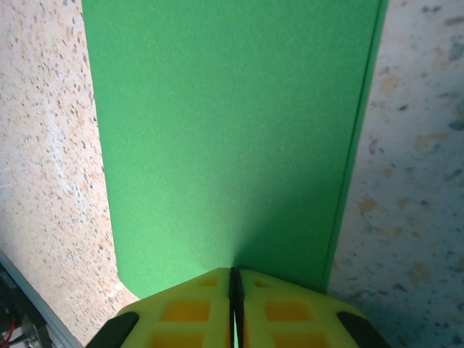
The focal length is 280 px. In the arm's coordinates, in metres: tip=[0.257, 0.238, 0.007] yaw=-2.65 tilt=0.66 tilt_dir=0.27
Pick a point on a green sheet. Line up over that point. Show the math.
Green sheet: at (230, 101)
Spot straight below the gripper: (238, 281)
Offset right in the picture: about 0.000 m
Offset up in the picture: about 0.057 m
Picture right, in the arm's axes = (cos(yaw), sin(yaw)) = (cos(-2.65), sin(-2.65)) = (-0.882, -0.472)
Picture up, in the arm's axes = (-sin(yaw), cos(yaw)) = (0.472, -0.882)
Move = offset right * picture right + offset up * picture up = 0.000 * (-0.882, -0.472) + 0.057 * (0.472, -0.882) = (0.027, -0.050) m
Goal = tip + move = (0.257, 0.238) + (0.027, -0.050) = (0.284, 0.188) m
Distance to move = sqrt(0.027^2 + (-0.050)^2) = 0.057 m
Lined up before moving (within 0.02 m)? 0.057 >= 0.02, so no
